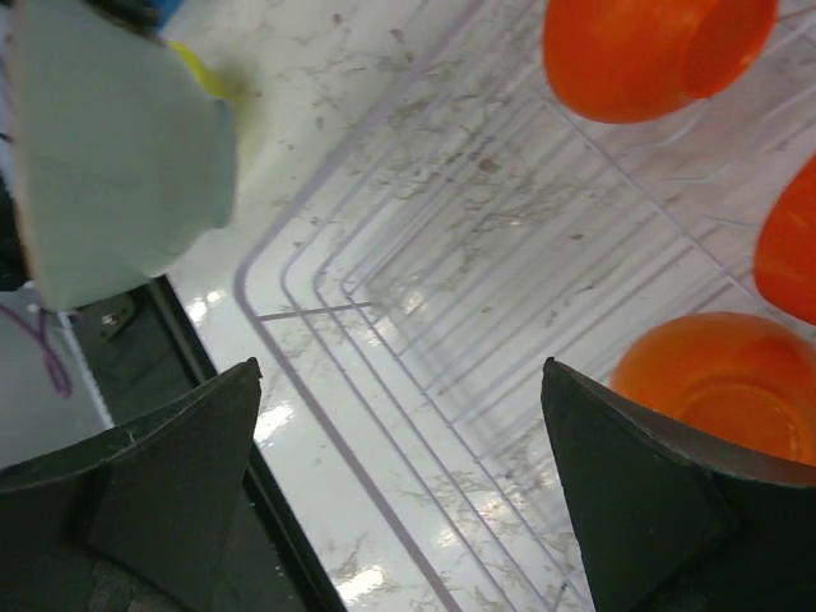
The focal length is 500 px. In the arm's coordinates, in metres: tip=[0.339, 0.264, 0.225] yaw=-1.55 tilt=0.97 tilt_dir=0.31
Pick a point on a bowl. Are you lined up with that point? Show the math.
Bowl: at (625, 60)
Spot straight below the gripper: (521, 350)
Offset right in the image ≈ 0.068 m
Offset up in the image ≈ 0.135 m
Image right, in the arm's axes = (cos(yaw), sin(yaw)) = (cos(-1.55), sin(-1.55)) = (0.021, -1.000)
Image up, in the arm's axes = (-sin(yaw), cos(yaw)) = (1.000, 0.021)
Move = offset right × image right + offset up × image up = 0.068 × (0.021, -1.000) + 0.135 × (1.000, 0.021) = (0.136, -0.065) m
New position = tip + move = (0.339, 0.264) + (0.136, -0.065) = (0.475, 0.199) m
Length of the move = √(0.136² + (-0.065)²) = 0.151 m
Lined up (within 0.02 m)? 0.151 ≥ 0.02, so no
